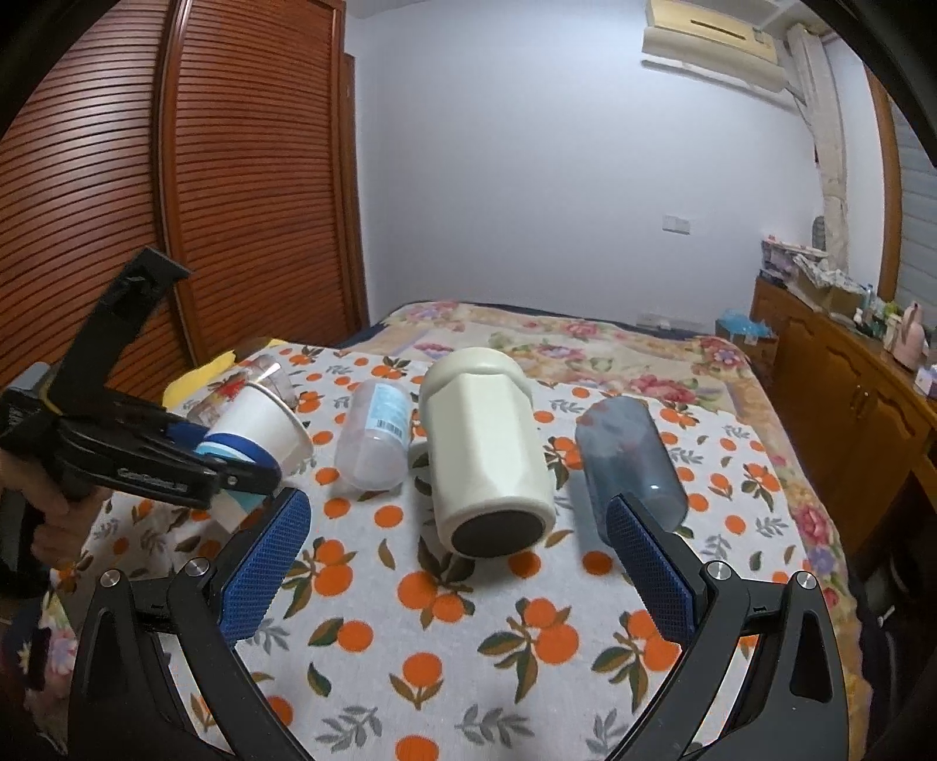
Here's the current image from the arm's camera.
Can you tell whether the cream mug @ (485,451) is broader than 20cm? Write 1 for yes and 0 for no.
0
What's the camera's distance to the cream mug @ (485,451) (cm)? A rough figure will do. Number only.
20
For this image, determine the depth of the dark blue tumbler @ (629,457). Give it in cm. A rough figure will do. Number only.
21
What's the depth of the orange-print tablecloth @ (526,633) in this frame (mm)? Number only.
167
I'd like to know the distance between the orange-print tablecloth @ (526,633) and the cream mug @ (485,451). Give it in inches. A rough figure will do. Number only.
4
